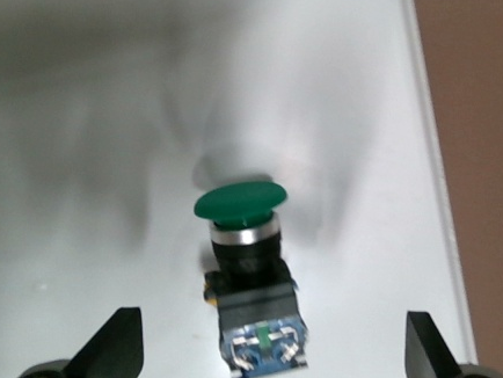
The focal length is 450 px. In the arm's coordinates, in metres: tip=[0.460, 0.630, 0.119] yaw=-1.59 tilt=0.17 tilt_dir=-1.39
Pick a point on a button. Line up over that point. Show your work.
Button: pixel (248, 277)
Going straight down, the gripper lands at: (272, 299)
Offset right in the image: about -0.009 m
Offset up in the image: about 0.009 m
Image right, in the arm's axes = (cos(yaw), sin(yaw)) = (cos(-1.59), sin(-1.59)) = (-0.019, -1.000)
Image up, in the arm's axes = (-sin(yaw), cos(yaw)) = (1.000, -0.019)
Move = offset right * image right + offset up * image up = -0.009 * (-0.019, -1.000) + 0.009 * (1.000, -0.019) = (0.009, 0.009) m
Target = tip + move = (0.460, 0.630) + (0.009, 0.009) = (0.469, 0.639) m
Length of the move = sqrt(0.009^2 + 0.009^2) = 0.013 m
Lined up already (within 0.02 m)? 0.013 < 0.02, so yes
